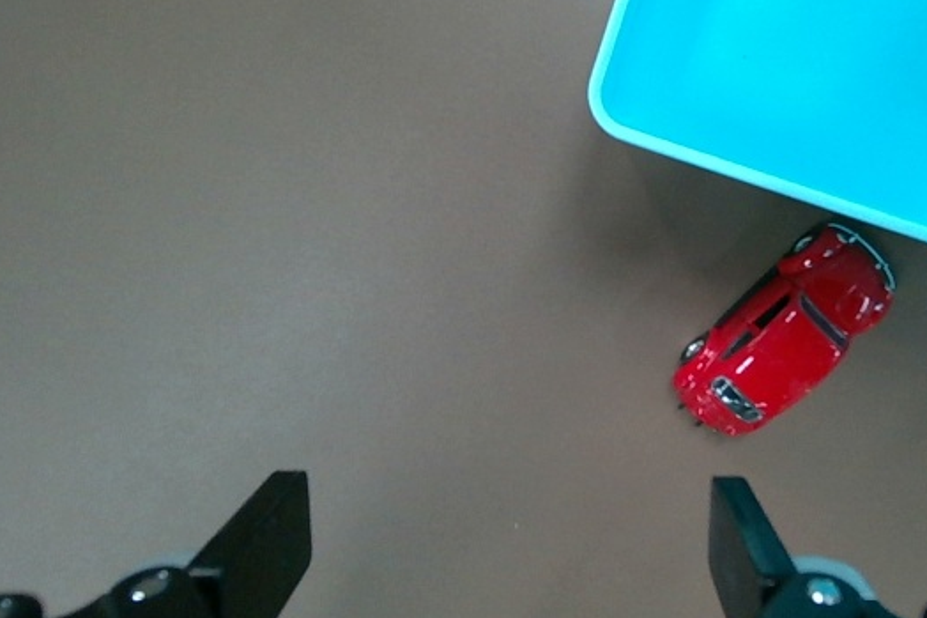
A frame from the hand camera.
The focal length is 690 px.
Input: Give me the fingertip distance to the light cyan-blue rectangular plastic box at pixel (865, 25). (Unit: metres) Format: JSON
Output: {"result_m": 0.256}
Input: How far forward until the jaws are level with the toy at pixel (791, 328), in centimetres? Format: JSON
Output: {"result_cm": 12.6}
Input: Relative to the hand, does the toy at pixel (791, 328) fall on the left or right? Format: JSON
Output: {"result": "right"}
